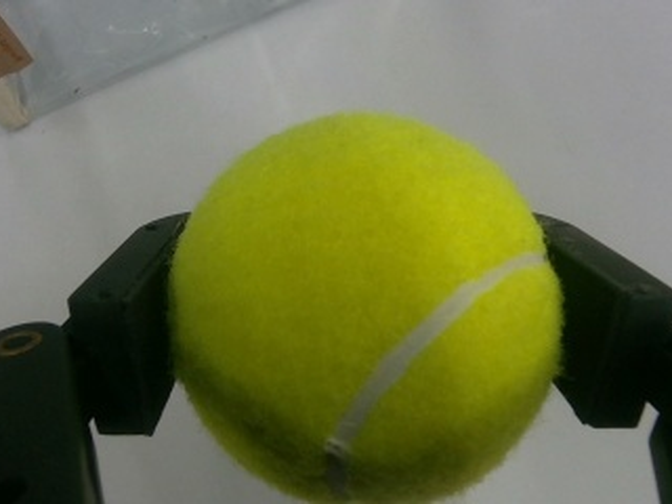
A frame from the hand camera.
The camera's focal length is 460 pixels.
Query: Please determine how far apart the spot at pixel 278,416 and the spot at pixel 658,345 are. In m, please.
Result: 0.062 m.
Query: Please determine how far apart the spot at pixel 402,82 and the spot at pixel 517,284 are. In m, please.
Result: 0.161 m.
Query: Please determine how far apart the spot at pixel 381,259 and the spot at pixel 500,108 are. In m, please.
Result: 0.172 m.
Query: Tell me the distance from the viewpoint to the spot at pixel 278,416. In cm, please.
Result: 6.5 cm.
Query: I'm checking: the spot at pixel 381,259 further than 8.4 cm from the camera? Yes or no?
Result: No.
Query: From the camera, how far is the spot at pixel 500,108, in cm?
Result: 20.9 cm.
